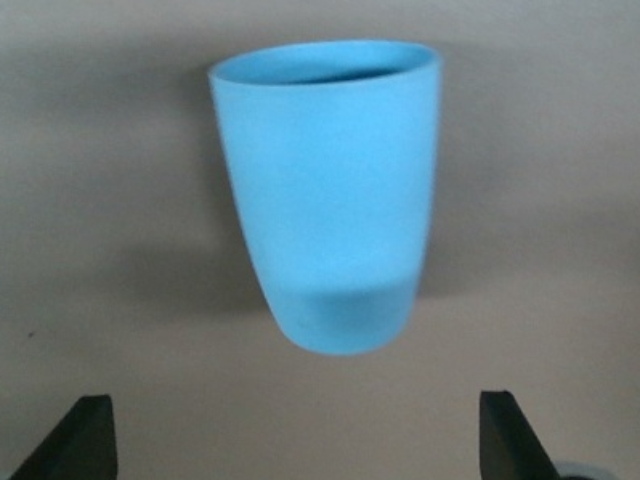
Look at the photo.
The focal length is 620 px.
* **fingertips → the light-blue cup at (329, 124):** 8.3 centimetres
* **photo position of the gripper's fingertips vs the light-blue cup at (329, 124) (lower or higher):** lower
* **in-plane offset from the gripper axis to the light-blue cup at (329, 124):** 0.8 centimetres right, then 7.3 centimetres up
